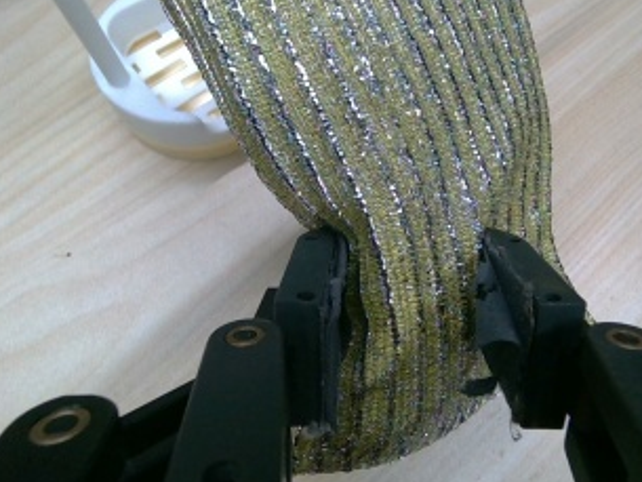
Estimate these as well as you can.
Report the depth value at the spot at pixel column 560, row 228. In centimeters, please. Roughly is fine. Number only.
18

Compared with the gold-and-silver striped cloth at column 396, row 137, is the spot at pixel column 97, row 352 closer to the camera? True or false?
false

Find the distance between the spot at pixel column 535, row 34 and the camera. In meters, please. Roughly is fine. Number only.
0.21

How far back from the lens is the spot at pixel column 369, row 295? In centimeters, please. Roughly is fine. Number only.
9

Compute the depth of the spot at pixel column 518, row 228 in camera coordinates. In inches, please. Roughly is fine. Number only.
4

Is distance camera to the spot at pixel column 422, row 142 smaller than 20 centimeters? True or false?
true

